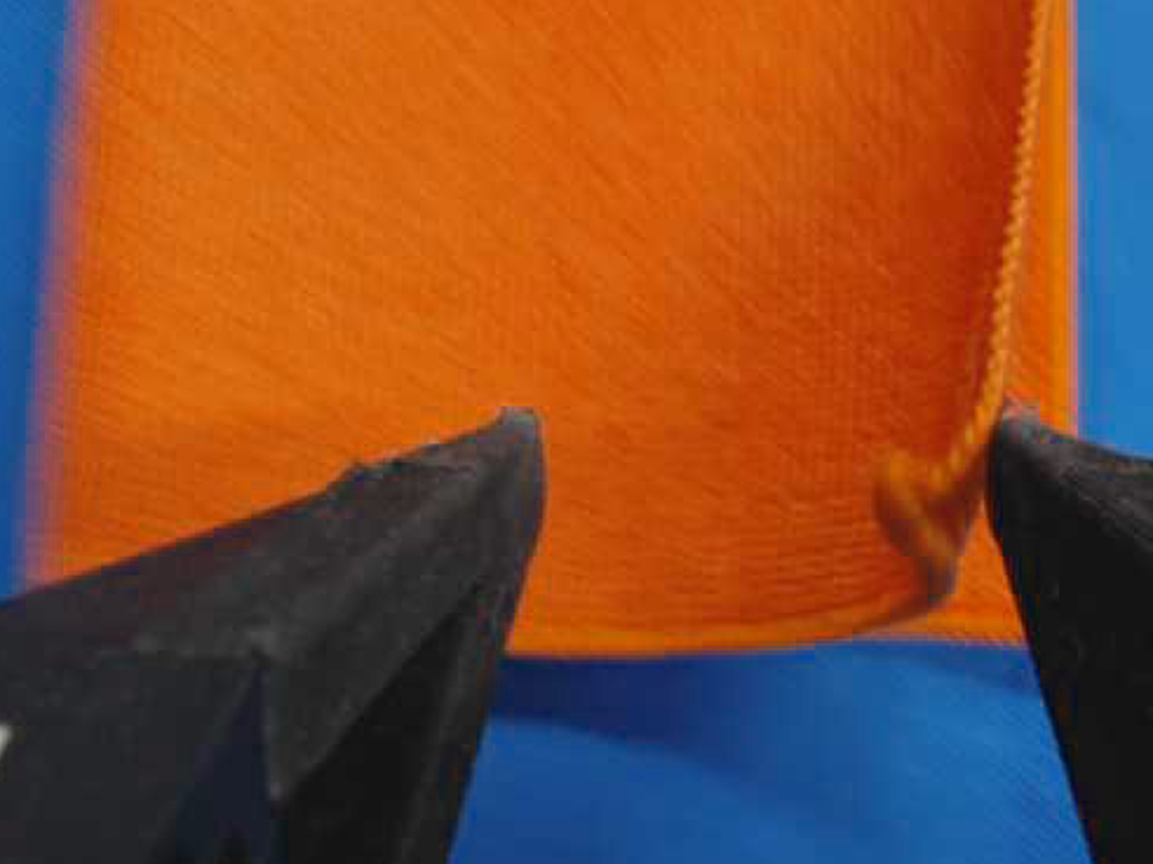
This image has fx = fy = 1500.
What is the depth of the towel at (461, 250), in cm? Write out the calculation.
Actual span ~ 14.3 cm
Edges: (64, 250), (1071, 250)
Span in the image = 1071 - 64 = 1007 px
Depth = focal length * actual span / span in the image = 1500 * 14.3 / 1007 = 21.3 cm
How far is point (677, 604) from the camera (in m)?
0.200
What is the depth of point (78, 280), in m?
0.207
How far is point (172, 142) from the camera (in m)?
0.213
